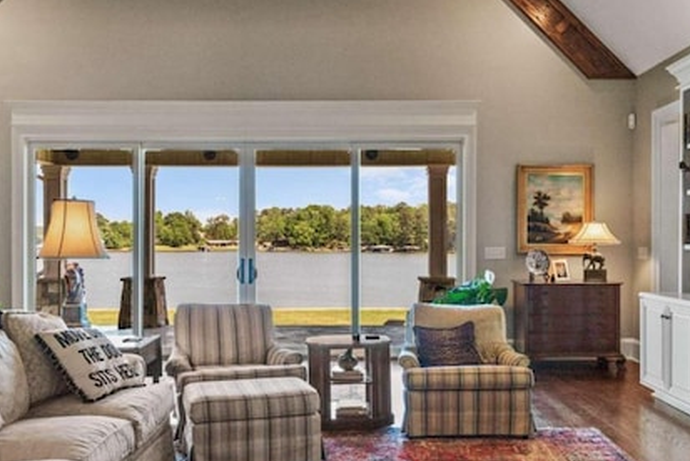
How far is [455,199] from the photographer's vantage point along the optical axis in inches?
279

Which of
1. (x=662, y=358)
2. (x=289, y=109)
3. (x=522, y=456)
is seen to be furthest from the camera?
(x=289, y=109)

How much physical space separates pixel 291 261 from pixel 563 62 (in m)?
3.17

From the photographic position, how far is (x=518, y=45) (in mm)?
6962

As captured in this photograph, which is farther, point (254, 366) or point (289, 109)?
point (289, 109)

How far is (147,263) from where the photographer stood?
705cm

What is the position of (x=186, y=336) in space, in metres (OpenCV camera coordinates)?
(-1.00, 0.67, 4.72)

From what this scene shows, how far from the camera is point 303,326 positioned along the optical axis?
7.18 meters

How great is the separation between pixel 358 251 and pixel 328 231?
0.35 meters

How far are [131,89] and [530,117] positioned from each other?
147 inches

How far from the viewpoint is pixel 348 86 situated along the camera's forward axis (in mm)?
6966

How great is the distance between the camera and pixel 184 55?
6.96 metres

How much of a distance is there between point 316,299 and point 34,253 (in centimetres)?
269

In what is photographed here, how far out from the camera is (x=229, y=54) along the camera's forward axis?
697cm

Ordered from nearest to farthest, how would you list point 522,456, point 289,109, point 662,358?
point 522,456
point 662,358
point 289,109

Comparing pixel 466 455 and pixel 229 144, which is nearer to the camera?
pixel 466 455

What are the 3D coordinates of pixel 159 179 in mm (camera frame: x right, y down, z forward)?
(-1740, -478, 7048)

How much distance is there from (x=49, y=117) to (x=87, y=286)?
1.60 metres

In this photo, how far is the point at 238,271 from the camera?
23.2ft

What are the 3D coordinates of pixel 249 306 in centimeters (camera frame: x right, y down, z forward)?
(-62, 50, 490)

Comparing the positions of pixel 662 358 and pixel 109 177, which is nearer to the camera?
pixel 662 358

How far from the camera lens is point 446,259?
712 centimetres

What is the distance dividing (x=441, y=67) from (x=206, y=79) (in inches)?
86.4
